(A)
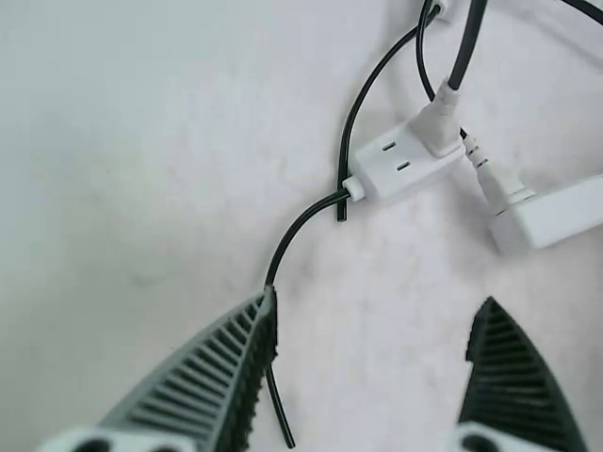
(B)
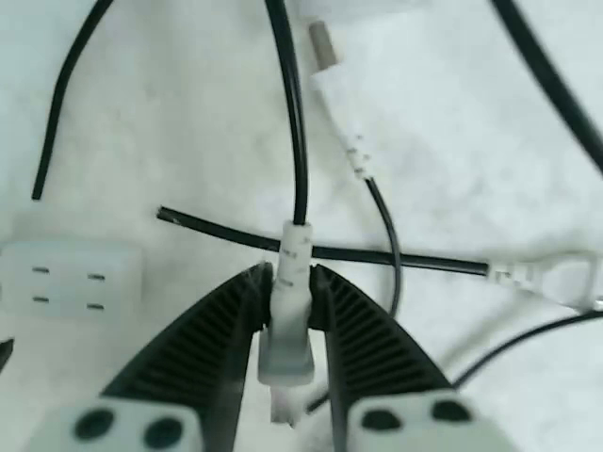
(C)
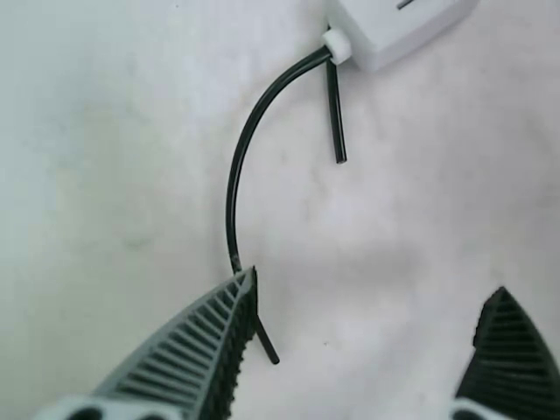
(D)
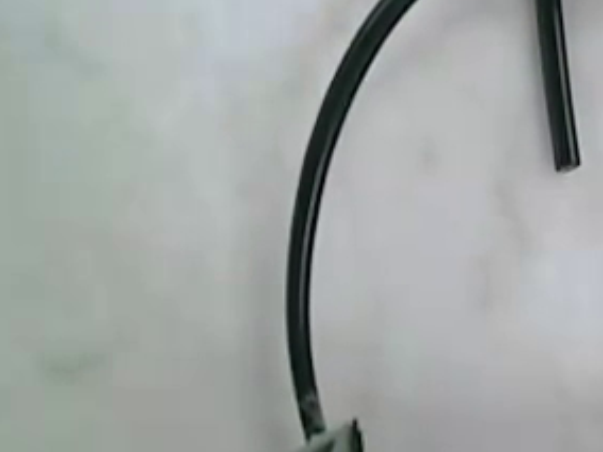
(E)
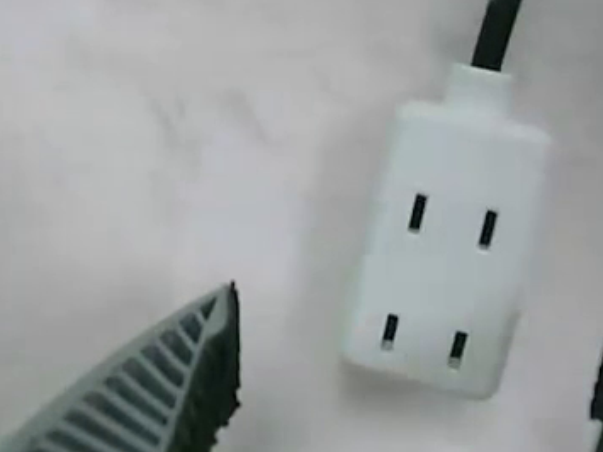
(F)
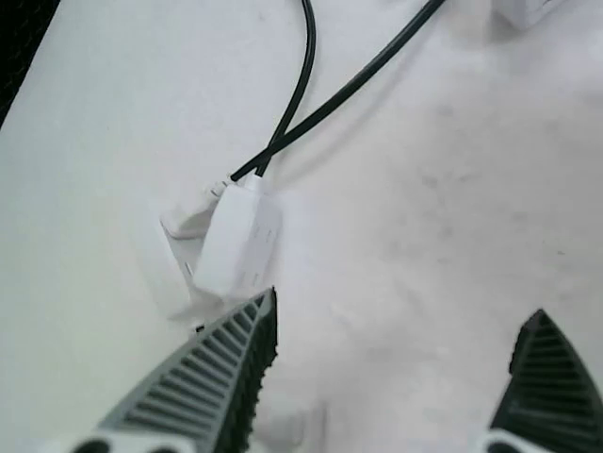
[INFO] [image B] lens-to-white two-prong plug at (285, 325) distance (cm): 12.5
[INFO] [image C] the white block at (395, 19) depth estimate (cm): 12.6
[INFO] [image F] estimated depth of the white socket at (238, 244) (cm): 19.8
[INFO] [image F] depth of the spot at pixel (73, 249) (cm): 26.8
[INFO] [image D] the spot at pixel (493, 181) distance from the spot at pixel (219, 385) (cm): 5.6
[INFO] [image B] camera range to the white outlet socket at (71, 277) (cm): 15.6
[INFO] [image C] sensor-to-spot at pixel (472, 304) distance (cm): 13.6
